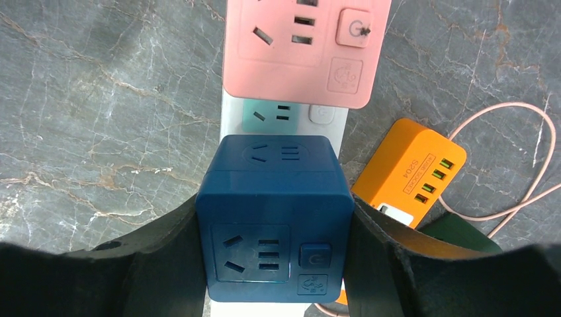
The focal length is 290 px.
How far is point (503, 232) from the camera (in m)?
0.289
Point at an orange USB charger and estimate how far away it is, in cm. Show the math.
Location: (417, 160)
Endpoints: (376, 150), (441, 193)
Apparent size = √((441 - 376)² + (193 - 150)²) = 78 px
Actual size ≈ 5.7 cm
Distance = focal length · actual size / apparent size = 290 · 5.7 / 78 = 21.2 cm
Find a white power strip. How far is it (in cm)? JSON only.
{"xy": [322, 119], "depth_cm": 17.6}
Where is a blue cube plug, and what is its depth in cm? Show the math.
Location: (275, 203)
Endpoints: (198, 218), (350, 218)
Apparent size = 350 - 198 = 152 px
Actual size ≈ 5.8 cm
Distance = focal length · actual size / apparent size = 290 · 5.8 / 152 = 11.1 cm
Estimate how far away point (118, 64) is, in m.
0.175
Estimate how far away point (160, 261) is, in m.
0.075
